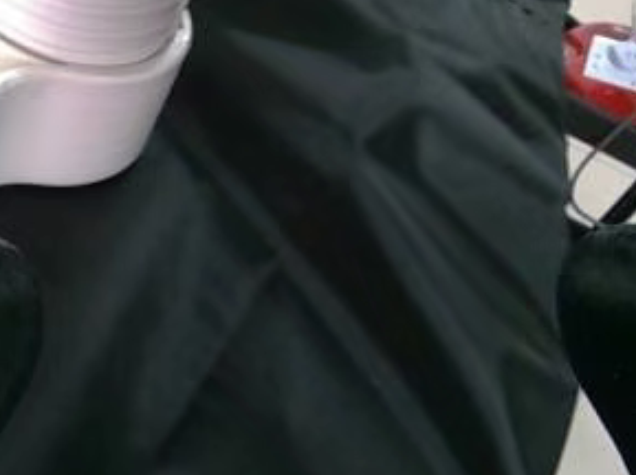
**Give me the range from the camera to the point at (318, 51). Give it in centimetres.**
27.1cm

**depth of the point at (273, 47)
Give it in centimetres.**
26.2cm

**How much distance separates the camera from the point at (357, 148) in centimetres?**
24.2cm

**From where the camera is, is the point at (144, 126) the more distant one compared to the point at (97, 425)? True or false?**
True

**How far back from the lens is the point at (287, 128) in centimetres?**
23.6cm

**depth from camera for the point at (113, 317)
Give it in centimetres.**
17.2cm

